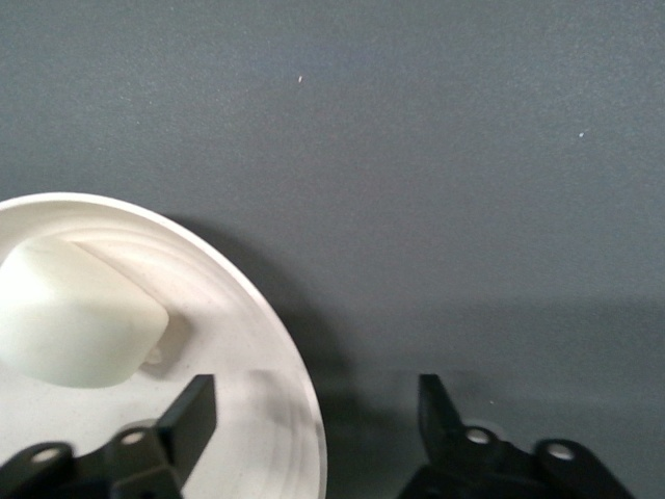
**Question:** Depth of the bun at pixel (78, 323) from the viewer? Tell me briefly.
**Answer:** The depth at the bun at pixel (78, 323) is 13.6 cm.

**Question:** What's the camera's distance to the surface at (423, 385)? Answer in a sentence.
**Answer:** From where the picture was taken, the surface at (423, 385) is about 14.2 cm away.

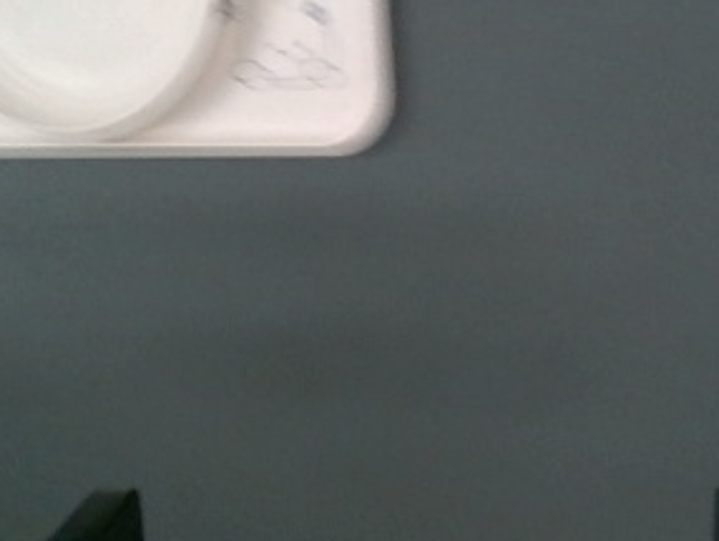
**Question:** Depth of the surface at (406, 401) from the viewer? Tell me briefly.
**Answer:** The depth at the surface at (406, 401) is 56.1 cm.

**Question:** What's the camera's distance to the surface at (340, 413)? Answer in a sentence.
**Answer:** From where the picture was taken, the surface at (340, 413) is about 57.7 cm away.

